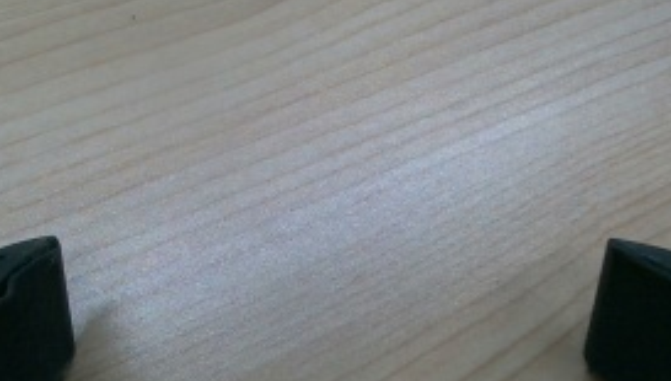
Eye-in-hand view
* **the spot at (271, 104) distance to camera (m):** 0.12
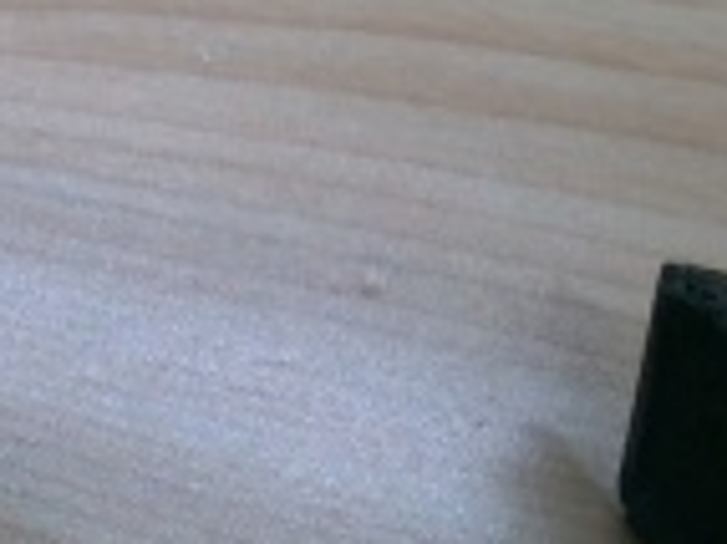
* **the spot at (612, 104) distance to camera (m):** 0.14
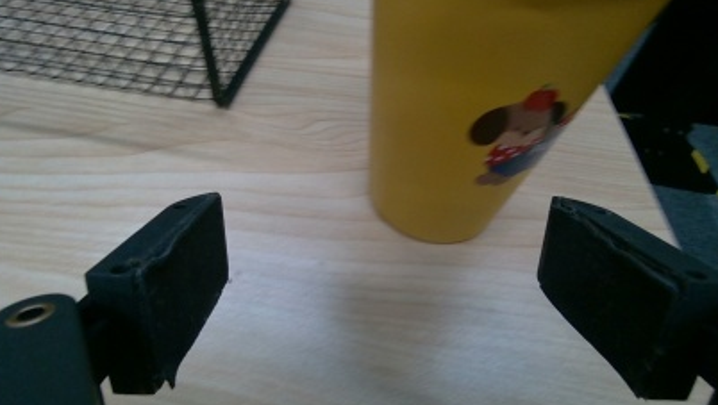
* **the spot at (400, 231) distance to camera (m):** 0.17
